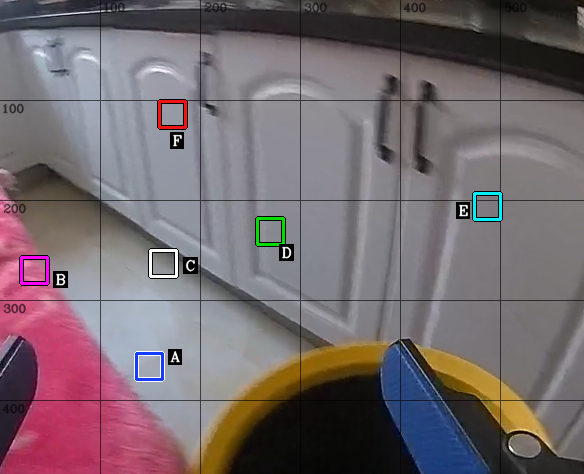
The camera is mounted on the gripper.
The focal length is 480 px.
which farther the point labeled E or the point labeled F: The point labeled F.
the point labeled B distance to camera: 41.9cm.
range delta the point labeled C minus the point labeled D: 41.9cm.
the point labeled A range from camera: 104.0cm.
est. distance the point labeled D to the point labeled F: 34.4cm.
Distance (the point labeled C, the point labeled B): 95.8cm.
